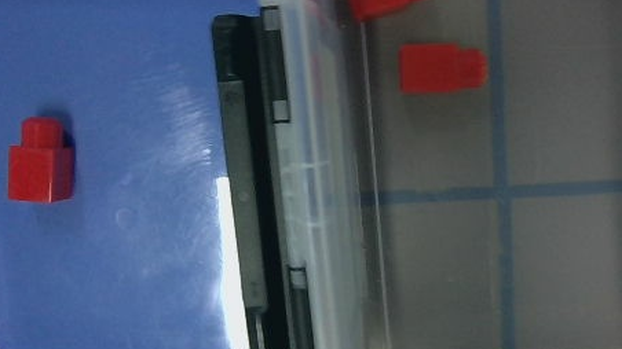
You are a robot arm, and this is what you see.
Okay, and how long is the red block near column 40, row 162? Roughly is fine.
Around 6 centimeters.
